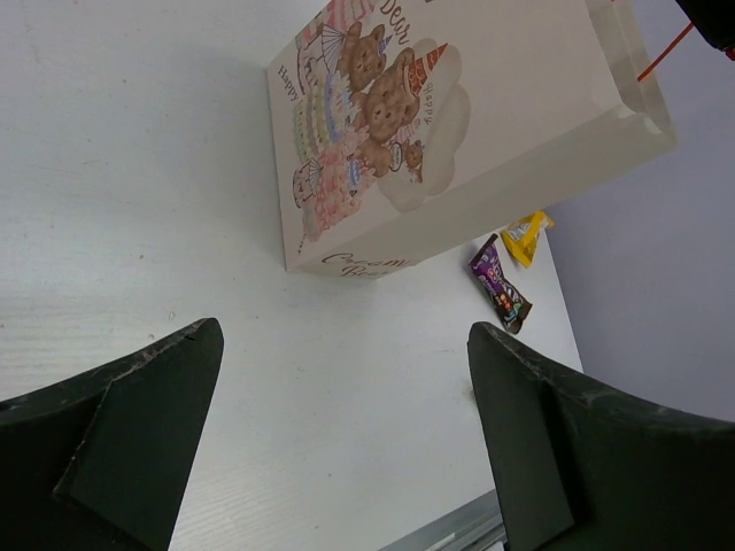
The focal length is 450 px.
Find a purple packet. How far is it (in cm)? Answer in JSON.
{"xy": [511, 304], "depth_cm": 58.9}
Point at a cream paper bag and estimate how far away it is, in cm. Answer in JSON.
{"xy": [434, 121], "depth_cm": 29.2}
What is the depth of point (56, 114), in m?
0.297
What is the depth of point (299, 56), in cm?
40.8
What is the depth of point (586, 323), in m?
0.777
